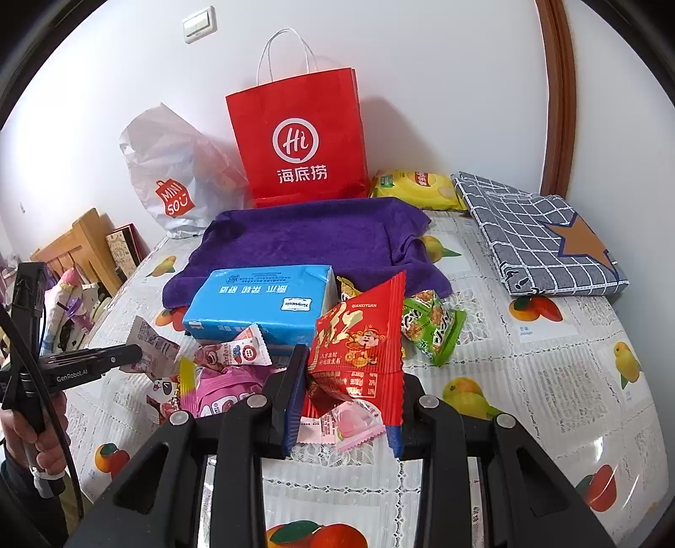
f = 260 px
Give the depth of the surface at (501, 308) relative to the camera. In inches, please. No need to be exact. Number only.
10
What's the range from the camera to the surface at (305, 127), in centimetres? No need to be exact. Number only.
37
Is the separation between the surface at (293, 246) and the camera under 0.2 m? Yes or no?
no
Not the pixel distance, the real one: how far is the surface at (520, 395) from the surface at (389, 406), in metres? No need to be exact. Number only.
0.20
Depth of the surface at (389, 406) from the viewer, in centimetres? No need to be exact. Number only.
7
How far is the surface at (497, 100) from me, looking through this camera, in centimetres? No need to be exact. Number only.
38
